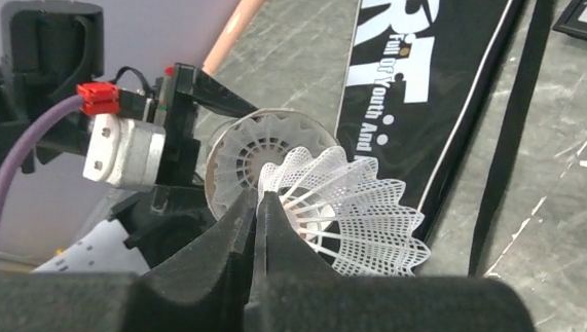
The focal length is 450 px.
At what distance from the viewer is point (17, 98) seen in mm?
313

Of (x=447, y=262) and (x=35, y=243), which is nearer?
(x=447, y=262)

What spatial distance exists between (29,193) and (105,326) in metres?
0.760

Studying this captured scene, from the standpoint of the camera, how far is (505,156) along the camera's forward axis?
42.6 cm

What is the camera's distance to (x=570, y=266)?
0.370 meters

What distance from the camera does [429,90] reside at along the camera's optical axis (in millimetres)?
478

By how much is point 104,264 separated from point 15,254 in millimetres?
397

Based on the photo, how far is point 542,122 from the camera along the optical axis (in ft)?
1.373

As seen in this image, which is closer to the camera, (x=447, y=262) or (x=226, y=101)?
(x=226, y=101)

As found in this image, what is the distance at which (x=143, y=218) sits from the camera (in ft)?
1.477

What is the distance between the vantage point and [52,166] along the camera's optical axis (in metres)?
0.679

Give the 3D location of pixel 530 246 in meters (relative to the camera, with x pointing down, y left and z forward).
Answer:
(0.068, -0.202, 0.390)

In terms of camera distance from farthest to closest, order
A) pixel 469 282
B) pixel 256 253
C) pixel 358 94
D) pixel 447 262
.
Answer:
1. pixel 358 94
2. pixel 447 262
3. pixel 256 253
4. pixel 469 282

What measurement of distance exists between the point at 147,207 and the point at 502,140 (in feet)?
1.174

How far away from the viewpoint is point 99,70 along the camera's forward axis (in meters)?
0.341

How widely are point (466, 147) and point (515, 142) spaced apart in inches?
1.73

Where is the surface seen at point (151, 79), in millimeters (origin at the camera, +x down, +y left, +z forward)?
(-140, 231, 710)

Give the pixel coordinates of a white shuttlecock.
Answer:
[352, 209]
